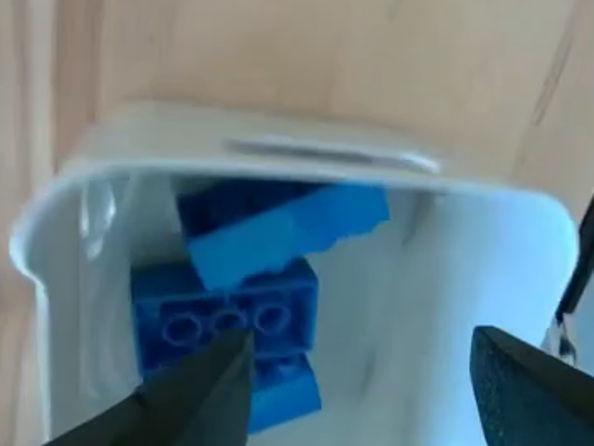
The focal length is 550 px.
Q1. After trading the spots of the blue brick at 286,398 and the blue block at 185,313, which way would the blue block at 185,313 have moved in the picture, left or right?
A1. right

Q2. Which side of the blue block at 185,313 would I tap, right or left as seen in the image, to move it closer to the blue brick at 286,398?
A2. left

